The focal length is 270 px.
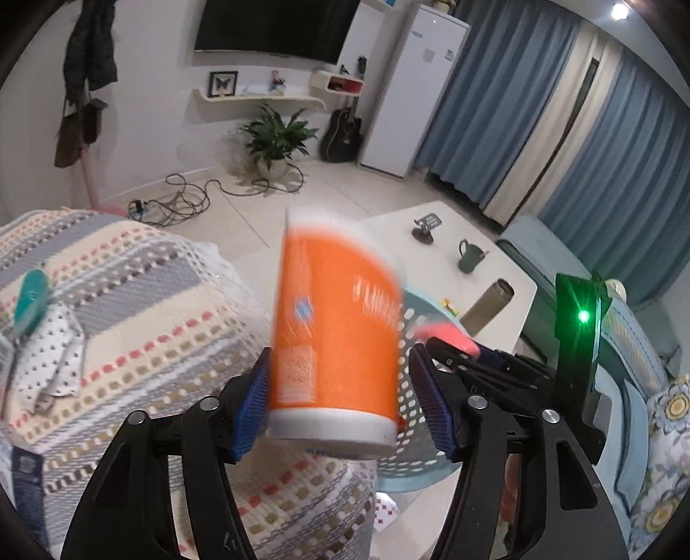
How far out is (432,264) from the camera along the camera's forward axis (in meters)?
0.883

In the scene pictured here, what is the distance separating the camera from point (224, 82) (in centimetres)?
113.7

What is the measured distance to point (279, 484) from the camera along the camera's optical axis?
0.120 meters

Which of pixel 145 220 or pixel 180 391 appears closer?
pixel 180 391

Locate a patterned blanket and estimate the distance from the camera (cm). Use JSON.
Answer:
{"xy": [130, 302], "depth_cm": 15.6}

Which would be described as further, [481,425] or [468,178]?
[468,178]

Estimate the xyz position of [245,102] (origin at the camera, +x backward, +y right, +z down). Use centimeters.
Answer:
(-136.2, -66.8, -121.3)

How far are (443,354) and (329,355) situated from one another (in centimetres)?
14.9

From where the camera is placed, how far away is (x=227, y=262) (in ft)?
0.719

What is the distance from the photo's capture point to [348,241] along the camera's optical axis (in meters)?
0.119

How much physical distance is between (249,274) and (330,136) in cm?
189.7

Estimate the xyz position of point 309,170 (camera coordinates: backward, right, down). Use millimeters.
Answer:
(-2004, -293, -927)

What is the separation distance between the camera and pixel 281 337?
10.3cm

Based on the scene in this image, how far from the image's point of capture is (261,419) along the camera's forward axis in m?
0.086

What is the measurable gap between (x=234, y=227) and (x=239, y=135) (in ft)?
2.544

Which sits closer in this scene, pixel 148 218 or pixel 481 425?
pixel 481 425

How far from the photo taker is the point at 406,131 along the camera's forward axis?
2022mm
